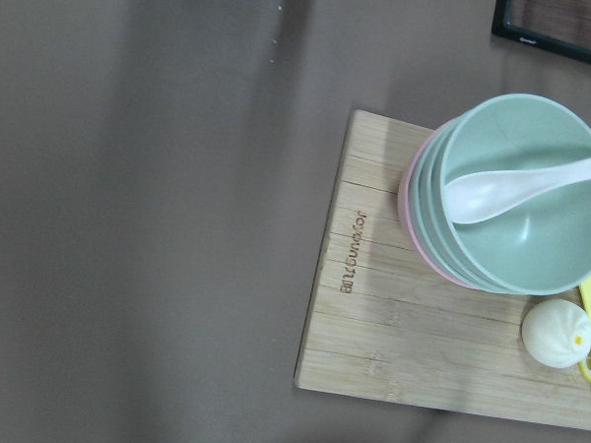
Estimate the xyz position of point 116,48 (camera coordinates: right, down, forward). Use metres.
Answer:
(-0.142, -0.138, 0.363)

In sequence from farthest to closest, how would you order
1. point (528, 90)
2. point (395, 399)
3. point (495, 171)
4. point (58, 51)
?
1. point (528, 90)
2. point (395, 399)
3. point (58, 51)
4. point (495, 171)

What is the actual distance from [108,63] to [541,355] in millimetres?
436

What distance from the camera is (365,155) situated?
0.385 meters

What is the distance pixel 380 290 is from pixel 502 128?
15.9 cm

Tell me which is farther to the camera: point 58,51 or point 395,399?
point 395,399

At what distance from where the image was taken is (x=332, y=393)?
14.86 inches

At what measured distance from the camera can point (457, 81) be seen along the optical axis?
0.415 metres

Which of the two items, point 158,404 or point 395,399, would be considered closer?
point 158,404

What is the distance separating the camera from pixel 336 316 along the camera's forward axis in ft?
1.242

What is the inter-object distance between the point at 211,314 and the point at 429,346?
19.0cm

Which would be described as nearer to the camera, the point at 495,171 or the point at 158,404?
the point at 495,171

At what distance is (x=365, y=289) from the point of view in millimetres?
383

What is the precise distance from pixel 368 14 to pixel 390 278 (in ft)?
0.761

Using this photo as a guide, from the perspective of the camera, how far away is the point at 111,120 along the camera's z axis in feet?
1.183

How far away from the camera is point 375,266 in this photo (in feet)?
1.264

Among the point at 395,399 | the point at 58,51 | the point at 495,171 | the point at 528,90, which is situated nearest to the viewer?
the point at 495,171

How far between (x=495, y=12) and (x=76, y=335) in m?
0.460

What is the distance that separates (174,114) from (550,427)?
0.441 m

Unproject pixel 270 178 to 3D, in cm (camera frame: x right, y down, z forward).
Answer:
(-2.1, -3.6, 38.2)

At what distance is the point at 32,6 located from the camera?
0.353m

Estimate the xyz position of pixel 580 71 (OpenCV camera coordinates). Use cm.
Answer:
(27.5, -14.5, 44.0)
